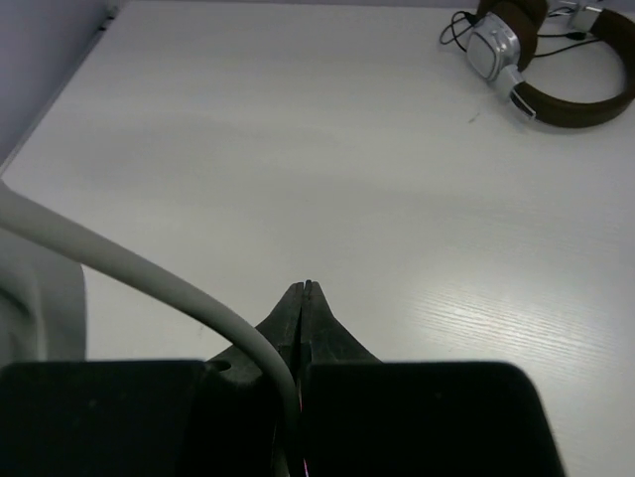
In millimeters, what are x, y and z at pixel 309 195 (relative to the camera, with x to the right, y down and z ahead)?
(-12, -53, 451)

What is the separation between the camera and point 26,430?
0.101ft

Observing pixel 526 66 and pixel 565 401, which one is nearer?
pixel 565 401

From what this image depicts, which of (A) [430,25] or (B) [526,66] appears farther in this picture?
(A) [430,25]

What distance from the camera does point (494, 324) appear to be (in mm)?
350

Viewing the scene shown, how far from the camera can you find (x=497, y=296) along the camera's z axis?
360 millimetres

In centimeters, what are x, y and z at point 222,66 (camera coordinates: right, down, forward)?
(-14.4, -26.1, 58.2)

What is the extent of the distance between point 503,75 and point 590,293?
0.242 meters

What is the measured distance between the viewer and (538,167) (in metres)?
0.405

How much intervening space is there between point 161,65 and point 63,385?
27.17 inches

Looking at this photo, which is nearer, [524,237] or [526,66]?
[524,237]

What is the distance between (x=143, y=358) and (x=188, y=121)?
32.1cm

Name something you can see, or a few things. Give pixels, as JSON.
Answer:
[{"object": "thin grey cable", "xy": [149, 278]}]

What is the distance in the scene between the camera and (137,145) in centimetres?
54.8

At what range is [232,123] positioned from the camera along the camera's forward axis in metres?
0.527

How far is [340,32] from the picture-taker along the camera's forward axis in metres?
0.559

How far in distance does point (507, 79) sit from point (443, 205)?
154mm

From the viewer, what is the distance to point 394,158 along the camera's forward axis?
0.448 meters
